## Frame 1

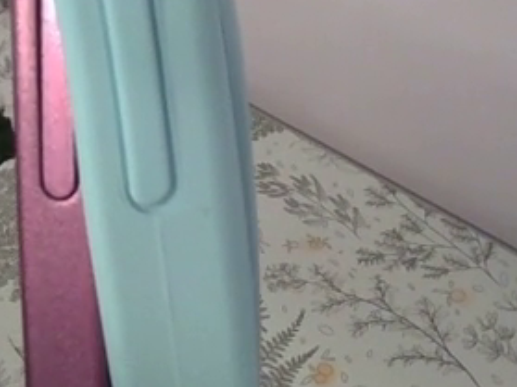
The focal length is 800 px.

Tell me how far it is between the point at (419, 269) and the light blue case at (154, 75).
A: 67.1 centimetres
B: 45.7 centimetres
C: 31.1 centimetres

B: 45.7 centimetres

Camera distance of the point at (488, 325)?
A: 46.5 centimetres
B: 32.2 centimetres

A: 46.5 centimetres

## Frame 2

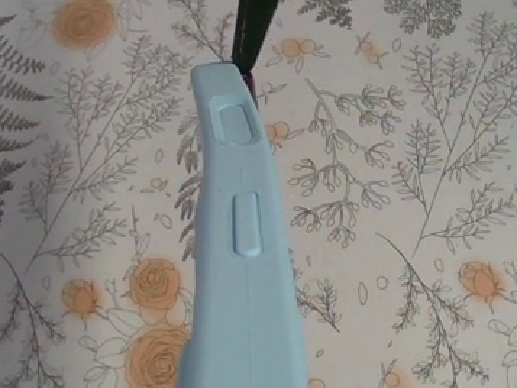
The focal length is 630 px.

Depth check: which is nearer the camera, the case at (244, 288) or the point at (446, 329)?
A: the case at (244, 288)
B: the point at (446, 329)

A: the case at (244, 288)

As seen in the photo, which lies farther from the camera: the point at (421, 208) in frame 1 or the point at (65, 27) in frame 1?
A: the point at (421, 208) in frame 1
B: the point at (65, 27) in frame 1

A: the point at (421, 208) in frame 1

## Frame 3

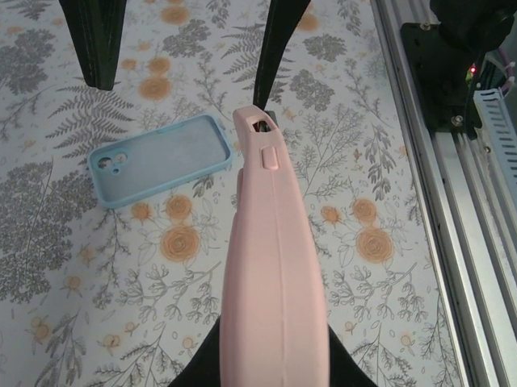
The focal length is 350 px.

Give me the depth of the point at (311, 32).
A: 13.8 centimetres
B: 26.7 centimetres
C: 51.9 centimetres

C: 51.9 centimetres

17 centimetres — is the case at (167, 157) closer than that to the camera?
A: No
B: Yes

A: No

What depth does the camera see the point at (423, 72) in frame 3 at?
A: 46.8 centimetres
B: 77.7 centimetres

A: 46.8 centimetres

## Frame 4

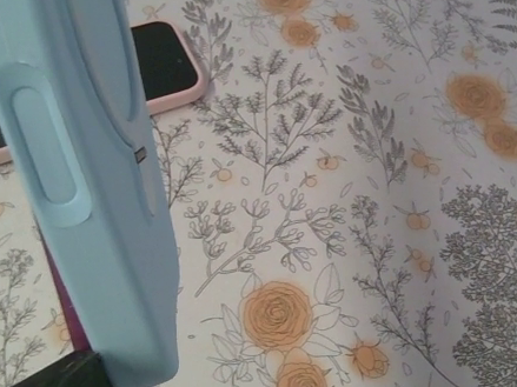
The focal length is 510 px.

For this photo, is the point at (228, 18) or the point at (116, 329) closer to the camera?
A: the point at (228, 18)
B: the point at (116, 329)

B: the point at (116, 329)

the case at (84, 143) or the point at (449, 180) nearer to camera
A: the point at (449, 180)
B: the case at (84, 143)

B: the case at (84, 143)

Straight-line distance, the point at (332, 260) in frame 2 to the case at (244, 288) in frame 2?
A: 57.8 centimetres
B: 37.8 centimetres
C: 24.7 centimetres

C: 24.7 centimetres

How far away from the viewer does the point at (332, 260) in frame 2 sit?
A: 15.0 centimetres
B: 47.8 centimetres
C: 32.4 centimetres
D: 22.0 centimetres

C: 32.4 centimetres

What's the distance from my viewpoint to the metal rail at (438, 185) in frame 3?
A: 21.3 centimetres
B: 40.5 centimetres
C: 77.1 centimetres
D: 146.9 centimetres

B: 40.5 centimetres

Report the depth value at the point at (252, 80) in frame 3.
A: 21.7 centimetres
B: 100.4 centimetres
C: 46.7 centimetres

C: 46.7 centimetres

